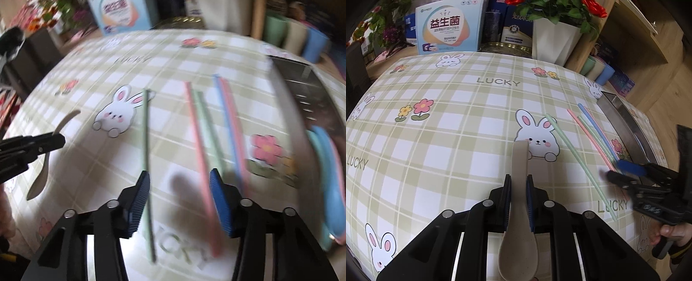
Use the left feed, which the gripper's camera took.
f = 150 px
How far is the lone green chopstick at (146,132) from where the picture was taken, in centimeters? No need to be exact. 19 cm.
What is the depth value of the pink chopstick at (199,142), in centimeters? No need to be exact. 17 cm.
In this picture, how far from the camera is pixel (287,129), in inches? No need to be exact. 6 in.
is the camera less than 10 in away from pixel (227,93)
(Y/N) Y.
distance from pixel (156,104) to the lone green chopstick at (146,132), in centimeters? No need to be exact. 5 cm.
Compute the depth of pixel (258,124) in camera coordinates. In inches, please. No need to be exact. 7 in.
